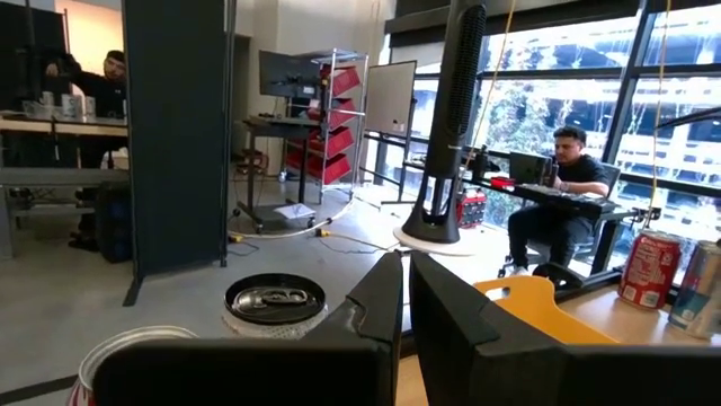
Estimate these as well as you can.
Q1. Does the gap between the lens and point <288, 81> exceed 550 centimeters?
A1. No

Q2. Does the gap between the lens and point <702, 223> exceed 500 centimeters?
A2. No

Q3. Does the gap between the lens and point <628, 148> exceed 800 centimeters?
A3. No

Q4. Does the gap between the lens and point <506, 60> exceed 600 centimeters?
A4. No

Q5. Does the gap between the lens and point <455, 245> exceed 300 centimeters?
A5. No

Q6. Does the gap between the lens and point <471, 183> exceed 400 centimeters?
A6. No

